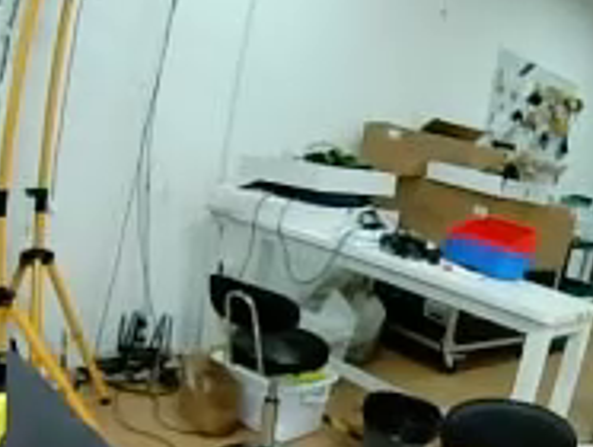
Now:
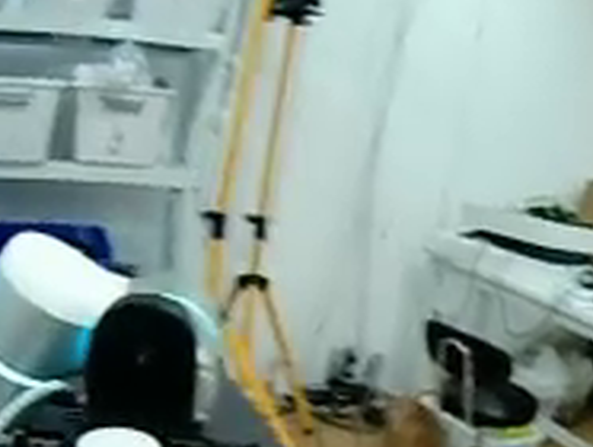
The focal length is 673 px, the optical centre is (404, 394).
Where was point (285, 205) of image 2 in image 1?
[64, 175]
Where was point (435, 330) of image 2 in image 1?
[219, 284]
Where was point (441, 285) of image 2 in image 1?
[223, 239]
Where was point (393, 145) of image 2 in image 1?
[169, 103]
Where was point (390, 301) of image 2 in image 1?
[174, 261]
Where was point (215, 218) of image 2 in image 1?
out of view
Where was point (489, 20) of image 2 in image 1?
out of view
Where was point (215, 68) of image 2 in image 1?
out of view
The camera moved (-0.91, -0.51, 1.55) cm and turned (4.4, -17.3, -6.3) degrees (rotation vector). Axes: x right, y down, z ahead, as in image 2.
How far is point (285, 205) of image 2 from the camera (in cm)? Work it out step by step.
In image 1: (64, 175)
Lens distortion: too large to triangulate
Depth by eye ~ 250.5 cm
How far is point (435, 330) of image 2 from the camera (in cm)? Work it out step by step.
In image 1: (219, 284)
Lens distortion: too large to triangulate
Depth by eye ~ 189.1 cm
